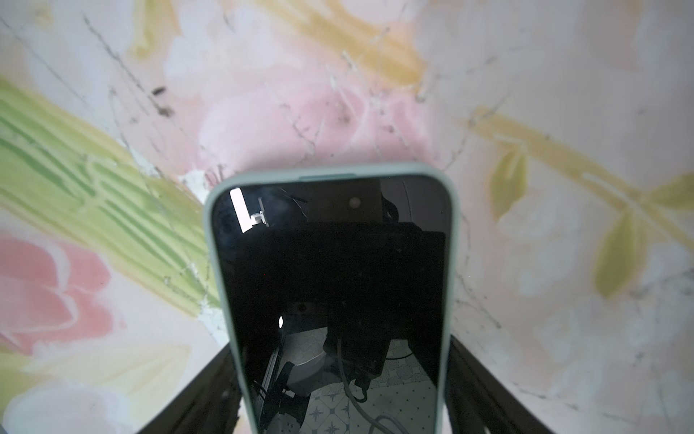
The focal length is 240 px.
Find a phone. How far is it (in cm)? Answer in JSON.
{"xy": [331, 245], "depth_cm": 8.0}
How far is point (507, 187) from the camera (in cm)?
7.6
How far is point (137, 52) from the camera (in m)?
0.071
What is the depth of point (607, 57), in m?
0.066
